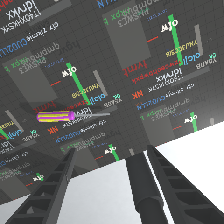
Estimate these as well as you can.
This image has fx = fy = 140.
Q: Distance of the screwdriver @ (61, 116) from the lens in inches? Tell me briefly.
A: The scene depth at the screwdriver @ (61, 116) is 12.3 inches.
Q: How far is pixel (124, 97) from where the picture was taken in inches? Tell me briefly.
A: From the lens, pixel (124, 97) is about 12.9 inches away.
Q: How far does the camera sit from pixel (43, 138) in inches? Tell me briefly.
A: The depth of pixel (43, 138) is 14.0 inches.
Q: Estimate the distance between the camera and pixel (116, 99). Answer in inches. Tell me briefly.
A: Pixel (116, 99) has a depth from the camera of 12.9 inches.
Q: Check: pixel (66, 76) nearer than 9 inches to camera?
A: no
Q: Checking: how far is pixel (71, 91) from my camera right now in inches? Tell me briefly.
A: The depth of pixel (71, 91) is 12.4 inches.
